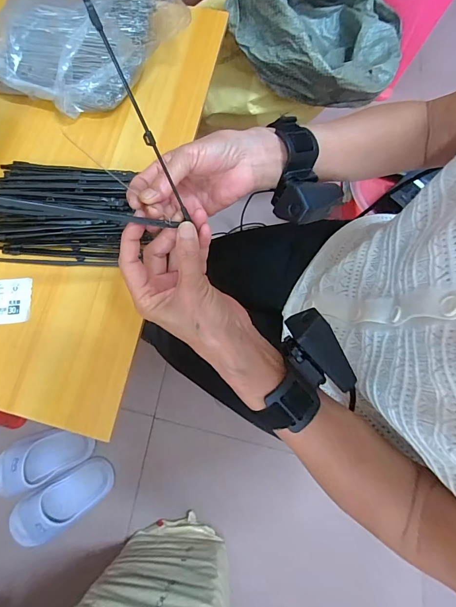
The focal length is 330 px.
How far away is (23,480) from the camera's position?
2.380 feet

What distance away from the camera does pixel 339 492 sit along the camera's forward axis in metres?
0.30

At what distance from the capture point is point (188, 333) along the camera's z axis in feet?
0.84

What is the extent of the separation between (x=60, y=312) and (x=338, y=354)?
0.27 metres

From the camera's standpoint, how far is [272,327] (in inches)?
20.71

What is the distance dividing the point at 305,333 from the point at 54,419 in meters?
0.25

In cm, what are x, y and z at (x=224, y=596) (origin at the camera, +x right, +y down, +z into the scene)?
(-2.1, 46.1, 64.5)

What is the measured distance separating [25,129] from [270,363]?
1.359 feet

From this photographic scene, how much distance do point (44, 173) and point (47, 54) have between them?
0.17 m

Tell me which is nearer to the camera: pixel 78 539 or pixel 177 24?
pixel 177 24

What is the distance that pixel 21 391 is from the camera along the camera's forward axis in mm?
323

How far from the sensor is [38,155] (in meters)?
0.37

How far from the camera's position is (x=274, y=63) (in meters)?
0.52

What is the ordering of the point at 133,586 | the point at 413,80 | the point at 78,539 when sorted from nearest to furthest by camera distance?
the point at 133,586 → the point at 78,539 → the point at 413,80

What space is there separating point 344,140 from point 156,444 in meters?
0.74

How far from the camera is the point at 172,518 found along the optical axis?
0.79m

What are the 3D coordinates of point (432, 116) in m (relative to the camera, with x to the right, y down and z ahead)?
(0.191, -0.184, 0.325)

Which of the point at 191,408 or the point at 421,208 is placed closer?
the point at 421,208

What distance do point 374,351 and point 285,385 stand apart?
4.55 inches

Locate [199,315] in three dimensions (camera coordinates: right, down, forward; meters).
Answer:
(-0.024, 0.004, 0.248)

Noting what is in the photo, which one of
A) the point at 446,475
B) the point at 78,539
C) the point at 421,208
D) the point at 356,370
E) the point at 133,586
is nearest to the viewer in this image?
the point at 446,475

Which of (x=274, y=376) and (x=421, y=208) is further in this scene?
(x=421, y=208)

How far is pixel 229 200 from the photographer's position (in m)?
0.29
